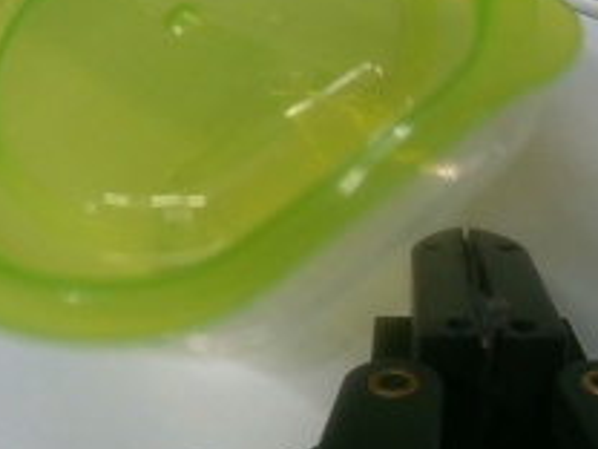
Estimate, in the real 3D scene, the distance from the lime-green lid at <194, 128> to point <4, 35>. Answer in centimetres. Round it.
8

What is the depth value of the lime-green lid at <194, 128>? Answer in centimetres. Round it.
16

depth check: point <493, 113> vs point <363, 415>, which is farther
point <493, 113>

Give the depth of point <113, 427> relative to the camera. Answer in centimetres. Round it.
14

